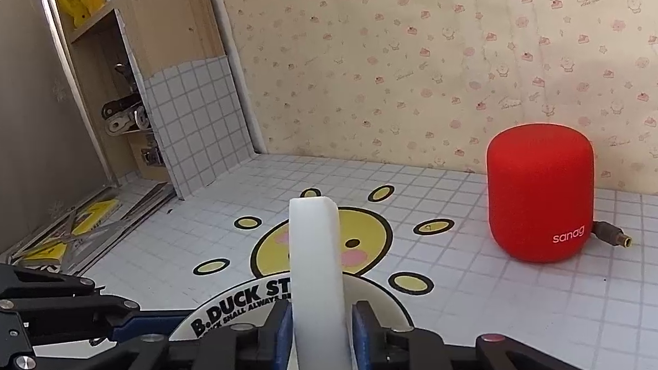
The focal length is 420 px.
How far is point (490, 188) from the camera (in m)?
0.267
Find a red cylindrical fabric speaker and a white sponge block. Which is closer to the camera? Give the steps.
Red cylindrical fabric speaker: pixel (540, 168), depth ~ 22.6 cm
White sponge block: pixel (322, 338), depth ~ 11.2 cm
Compare the depths: 11.2 < 22.6
Closer: white sponge block
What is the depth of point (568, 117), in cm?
31.0
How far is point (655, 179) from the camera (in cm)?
27.9
